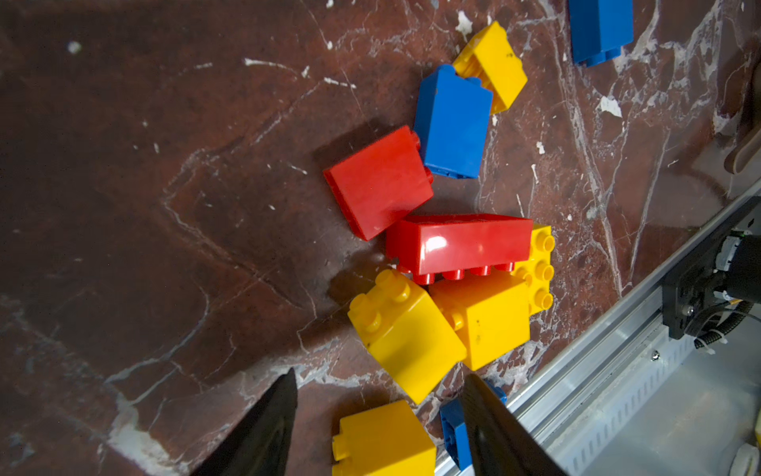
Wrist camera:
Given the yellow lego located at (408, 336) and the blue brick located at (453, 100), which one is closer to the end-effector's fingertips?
The yellow lego.
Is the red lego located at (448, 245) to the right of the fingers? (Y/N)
Y.
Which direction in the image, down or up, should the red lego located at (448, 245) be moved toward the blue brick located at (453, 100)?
Up.
